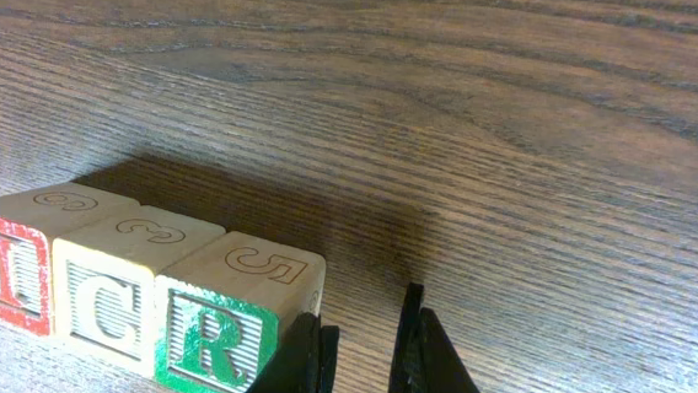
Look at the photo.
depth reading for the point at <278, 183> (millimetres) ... 106
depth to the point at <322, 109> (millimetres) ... 98
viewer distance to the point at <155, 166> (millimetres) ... 114
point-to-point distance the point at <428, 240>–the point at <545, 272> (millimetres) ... 28
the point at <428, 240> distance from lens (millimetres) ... 99
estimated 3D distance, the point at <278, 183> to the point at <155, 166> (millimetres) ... 39
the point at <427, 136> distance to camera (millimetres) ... 93
